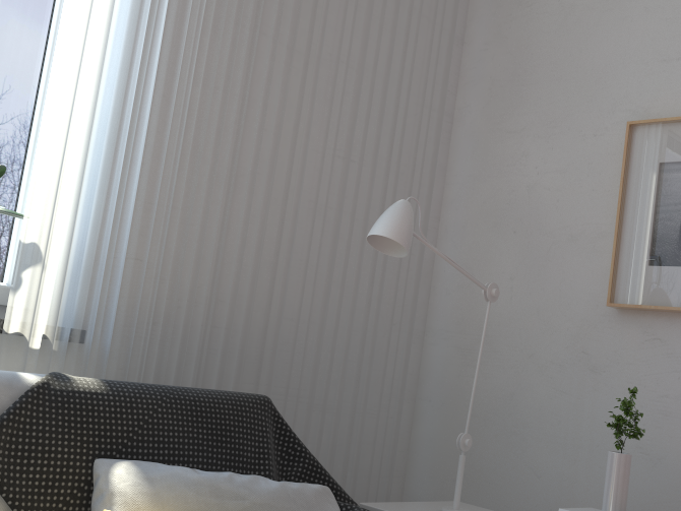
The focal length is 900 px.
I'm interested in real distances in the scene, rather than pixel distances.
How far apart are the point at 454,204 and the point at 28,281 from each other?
146 cm

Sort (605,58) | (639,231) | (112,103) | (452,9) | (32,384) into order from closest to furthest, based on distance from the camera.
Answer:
(32,384)
(112,103)
(639,231)
(605,58)
(452,9)

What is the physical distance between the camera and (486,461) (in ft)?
8.82

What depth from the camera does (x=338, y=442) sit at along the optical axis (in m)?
2.61

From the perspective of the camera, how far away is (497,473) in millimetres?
2650

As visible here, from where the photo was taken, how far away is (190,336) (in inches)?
89.0

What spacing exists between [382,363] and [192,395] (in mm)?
872

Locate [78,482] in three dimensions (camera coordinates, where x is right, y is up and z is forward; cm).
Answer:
(-48, -42, 167)

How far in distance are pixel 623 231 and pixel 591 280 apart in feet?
0.59

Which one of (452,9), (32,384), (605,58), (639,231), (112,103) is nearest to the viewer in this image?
(32,384)

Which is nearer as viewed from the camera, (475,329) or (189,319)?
(189,319)

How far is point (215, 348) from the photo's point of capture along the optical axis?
2304 mm

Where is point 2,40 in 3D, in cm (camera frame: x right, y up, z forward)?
(-82, 53, 225)

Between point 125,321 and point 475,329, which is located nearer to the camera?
point 125,321

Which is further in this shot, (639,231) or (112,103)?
(639,231)

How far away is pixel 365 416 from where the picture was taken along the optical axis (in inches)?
104

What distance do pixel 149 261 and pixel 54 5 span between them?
0.73 m

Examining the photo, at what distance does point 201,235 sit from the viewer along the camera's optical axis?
224cm

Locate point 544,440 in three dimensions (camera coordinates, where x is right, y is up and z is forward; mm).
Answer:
(585, -531, 2557)

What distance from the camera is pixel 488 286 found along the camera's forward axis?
2.38 metres

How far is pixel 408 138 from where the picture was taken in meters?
2.78

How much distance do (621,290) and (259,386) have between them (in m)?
1.01

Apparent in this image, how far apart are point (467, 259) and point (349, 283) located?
47cm
